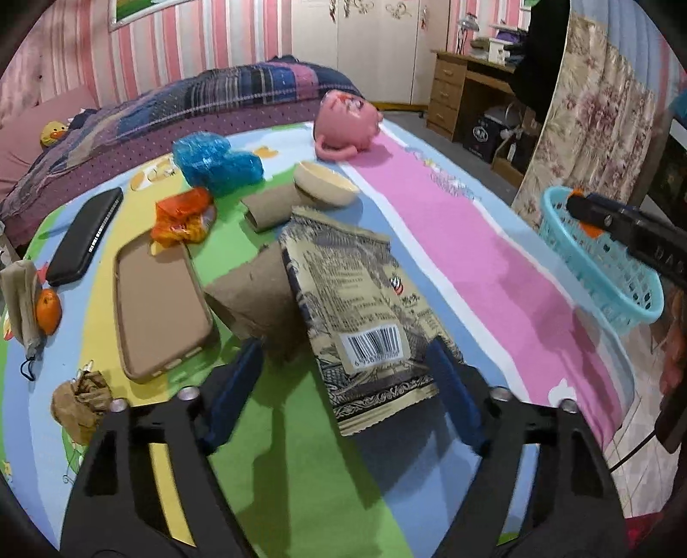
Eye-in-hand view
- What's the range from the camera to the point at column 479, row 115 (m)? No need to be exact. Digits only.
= 1.53
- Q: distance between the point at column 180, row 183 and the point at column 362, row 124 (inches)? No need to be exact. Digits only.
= 9
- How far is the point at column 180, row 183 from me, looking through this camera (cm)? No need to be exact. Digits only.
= 27
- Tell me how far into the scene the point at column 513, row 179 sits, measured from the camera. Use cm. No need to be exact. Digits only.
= 136
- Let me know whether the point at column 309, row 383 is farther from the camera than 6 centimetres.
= yep
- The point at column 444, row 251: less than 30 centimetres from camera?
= yep
